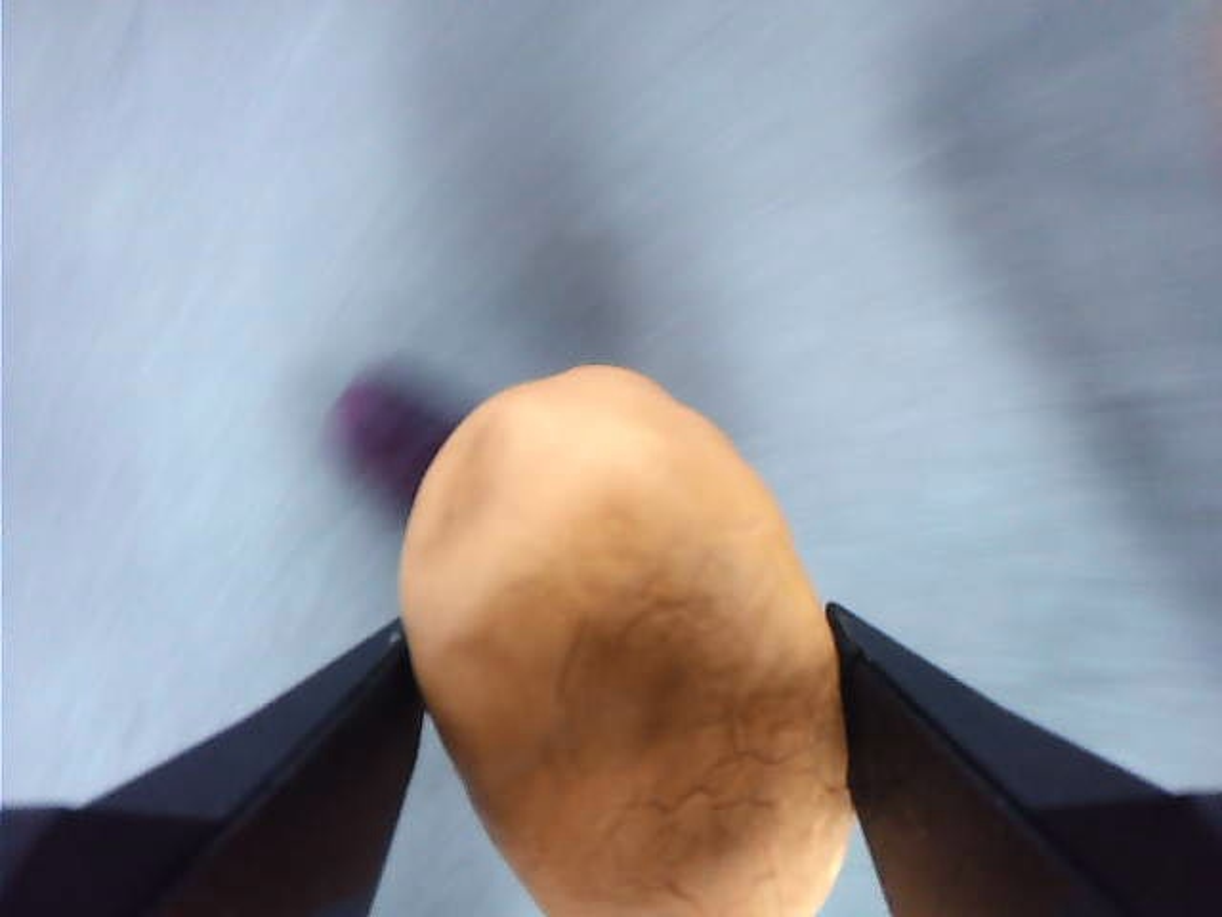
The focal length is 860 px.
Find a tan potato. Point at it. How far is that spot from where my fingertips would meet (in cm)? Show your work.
Where the fingertips would meet: at (625, 635), depth ≈ 13.3 cm
Tan potato: at (621, 639), depth ≈ 9.6 cm
Ahead = object depth − fingertip depth = 9.6 − 13.3 = -3.7 cm
Right of the fingertips ≈ 0.0 cm
Down from the fingertips ≈ -0.7 cm
Straight-line distance = √(ahead² + right² + down²) = √((-3.7)² + 0.0² + (-0.7)²) = 3.8 cm
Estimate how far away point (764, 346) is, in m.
0.37
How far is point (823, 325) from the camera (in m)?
0.38
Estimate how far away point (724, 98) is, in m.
0.40
